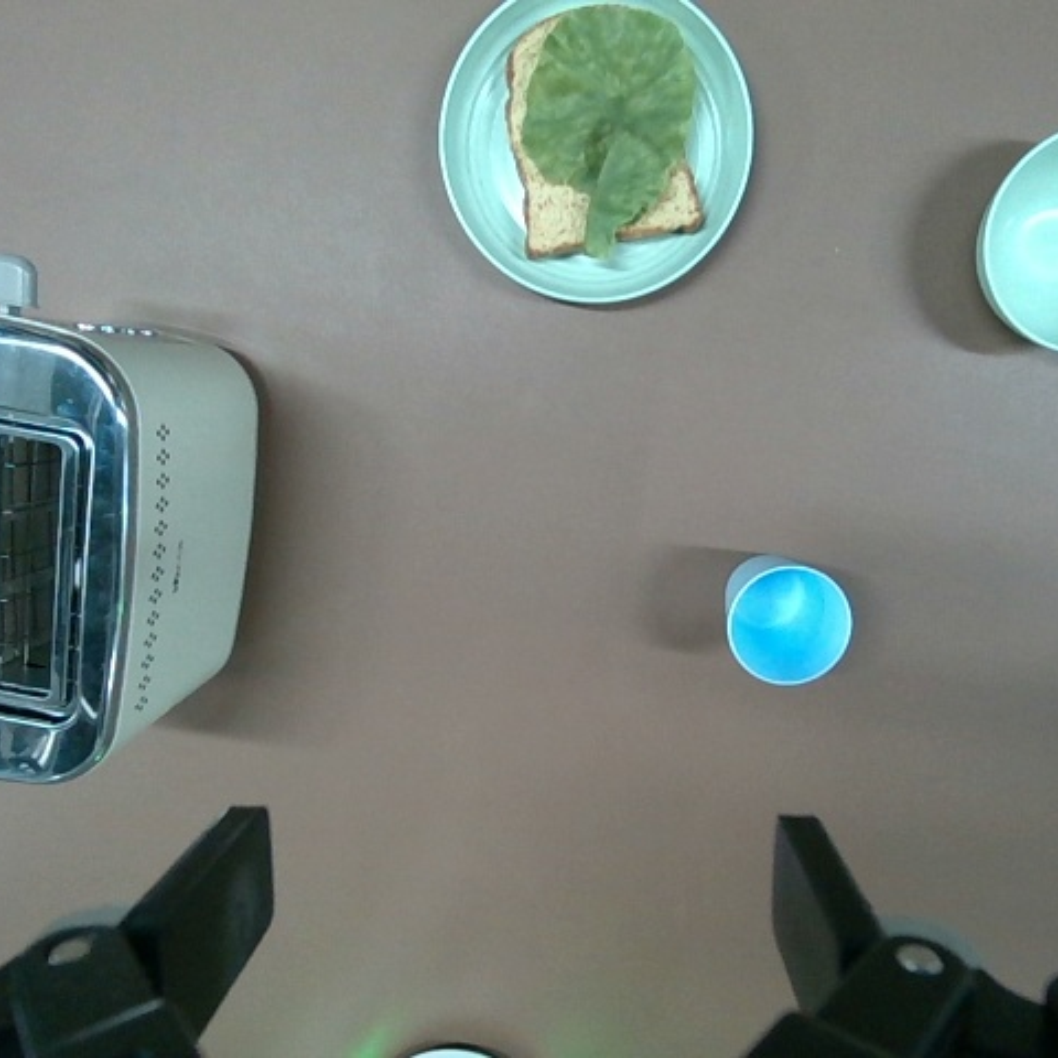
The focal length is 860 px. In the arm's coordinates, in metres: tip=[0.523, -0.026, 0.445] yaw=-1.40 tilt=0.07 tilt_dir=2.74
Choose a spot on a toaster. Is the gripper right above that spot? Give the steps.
Toaster: pixel (102, 439)
Where the gripper would land: (587, 532)
Gap right in the picture ≈ -0.243 m
Gap up in the picture ≈ 0.075 m
Picture right, in the arm's axes = (cos(yaw), sin(yaw)) = (cos(-1.40), sin(-1.40)) = (0.170, -0.985)
Picture up, in the arm's axes = (-sin(yaw), cos(yaw)) = (0.985, 0.170)
Move = gap right · picture right + gap up · picture up = -0.243 · (0.170, -0.985) + 0.075 · (0.985, 0.170) = (0.033, 0.252) m
Goal = tip + move = (0.523, -0.026) + (0.033, 0.252) = (0.556, 0.226) m
Distance to move = √(0.033² + 0.252²) = 0.254 m
Lined up (within 0.02 m)? 0.254 ≥ 0.02, so no
